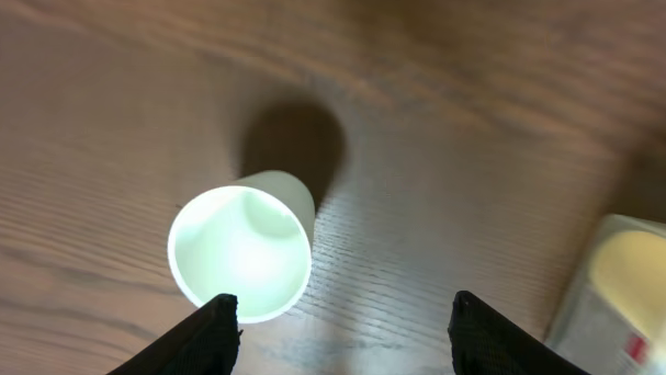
The point at column 272, row 105 is at a depth of 25 centimeters.
Straight-line distance, the point at column 74, row 61 to the point at column 508, row 207: 32 centimeters.
The camera sees the point at column 489, row 360 at a depth of 7 centimeters.
The point at column 489, row 360 and the point at column 580, row 234 sit about 23 centimeters from each other.
